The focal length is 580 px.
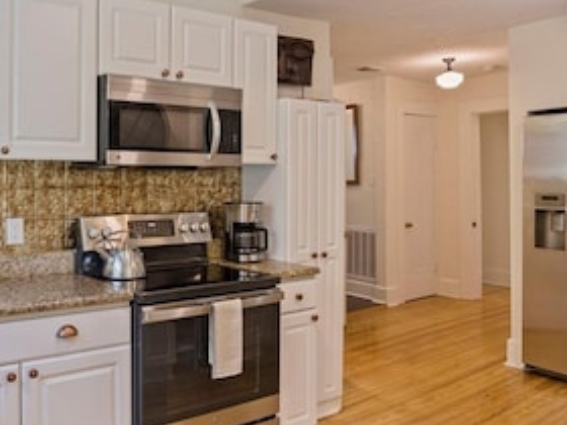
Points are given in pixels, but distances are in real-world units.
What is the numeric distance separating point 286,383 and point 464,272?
431 centimetres

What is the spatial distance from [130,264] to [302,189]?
117cm

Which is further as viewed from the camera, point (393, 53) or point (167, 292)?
point (393, 53)

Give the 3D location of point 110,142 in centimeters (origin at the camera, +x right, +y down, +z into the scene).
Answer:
(-80, -32, 253)

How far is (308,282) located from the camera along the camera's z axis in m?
3.11

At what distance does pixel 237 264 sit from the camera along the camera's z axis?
3.15m

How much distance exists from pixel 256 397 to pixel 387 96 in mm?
4336

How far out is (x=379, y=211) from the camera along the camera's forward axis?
646cm

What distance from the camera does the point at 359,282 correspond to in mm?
6692

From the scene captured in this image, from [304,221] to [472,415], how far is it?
1.49 m

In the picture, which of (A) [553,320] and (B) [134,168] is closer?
(B) [134,168]

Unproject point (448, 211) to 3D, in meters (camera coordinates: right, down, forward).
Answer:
(1.78, -0.04, 7.01)

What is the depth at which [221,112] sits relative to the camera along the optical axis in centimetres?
294

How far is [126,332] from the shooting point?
2.30 metres

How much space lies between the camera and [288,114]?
3.25 m

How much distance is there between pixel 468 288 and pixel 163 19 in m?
5.19

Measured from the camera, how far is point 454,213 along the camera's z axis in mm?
6957

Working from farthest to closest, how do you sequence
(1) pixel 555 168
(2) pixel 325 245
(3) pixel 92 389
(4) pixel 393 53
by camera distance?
(4) pixel 393 53, (1) pixel 555 168, (2) pixel 325 245, (3) pixel 92 389

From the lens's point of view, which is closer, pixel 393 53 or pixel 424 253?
pixel 393 53

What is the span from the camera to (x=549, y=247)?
14.1 ft

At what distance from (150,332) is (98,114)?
101cm

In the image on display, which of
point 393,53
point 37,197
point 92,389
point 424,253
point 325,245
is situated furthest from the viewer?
point 424,253

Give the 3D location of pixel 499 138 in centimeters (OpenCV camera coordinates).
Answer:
(257, -95, 773)
